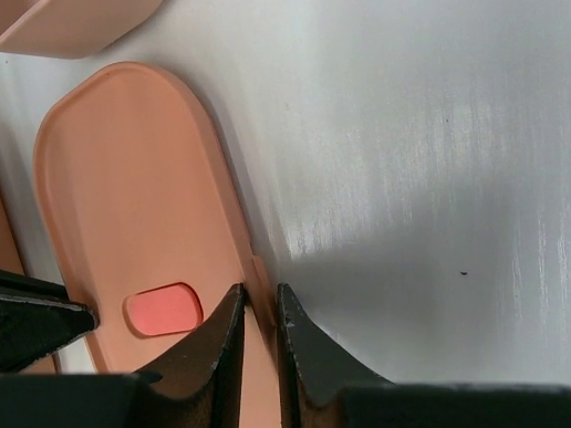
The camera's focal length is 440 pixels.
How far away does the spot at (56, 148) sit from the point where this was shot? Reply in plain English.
In camera coordinates, the spot at (56, 148) has a depth of 7.5 inches.
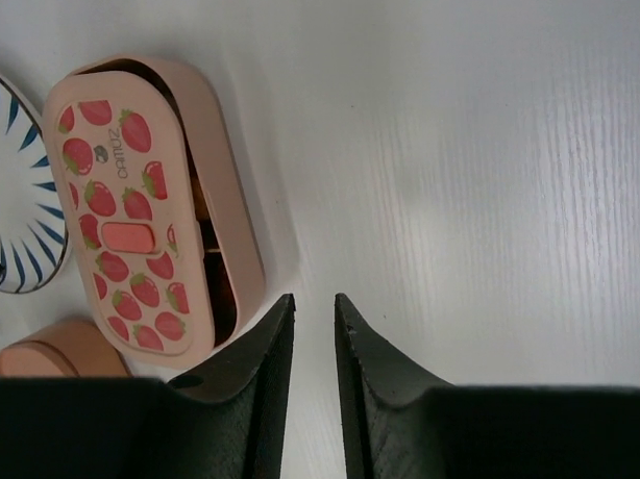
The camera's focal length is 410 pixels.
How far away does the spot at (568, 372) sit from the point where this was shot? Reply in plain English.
In camera coordinates, the spot at (568, 372) has a depth of 9.3 inches.
